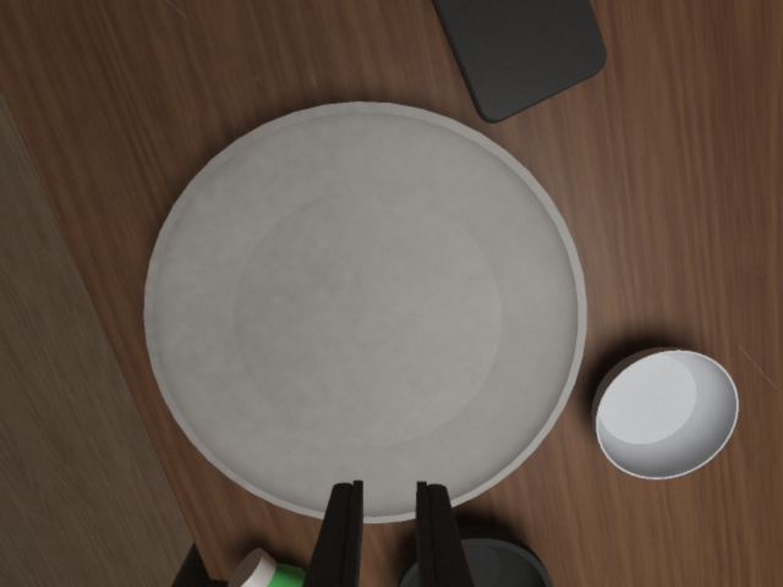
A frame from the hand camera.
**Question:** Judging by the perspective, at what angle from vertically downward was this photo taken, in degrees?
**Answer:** 14°

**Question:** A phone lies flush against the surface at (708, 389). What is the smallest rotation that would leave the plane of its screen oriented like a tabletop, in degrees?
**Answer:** 55°

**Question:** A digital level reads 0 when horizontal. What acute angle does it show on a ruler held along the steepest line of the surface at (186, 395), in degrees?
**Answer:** 34°

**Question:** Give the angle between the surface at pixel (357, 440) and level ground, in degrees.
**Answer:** 2°

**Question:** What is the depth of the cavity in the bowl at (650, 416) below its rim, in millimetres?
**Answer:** 22 millimetres

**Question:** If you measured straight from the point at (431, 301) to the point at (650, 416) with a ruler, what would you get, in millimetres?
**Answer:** 163 millimetres

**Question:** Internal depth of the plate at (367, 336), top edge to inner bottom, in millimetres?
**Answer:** 19 millimetres

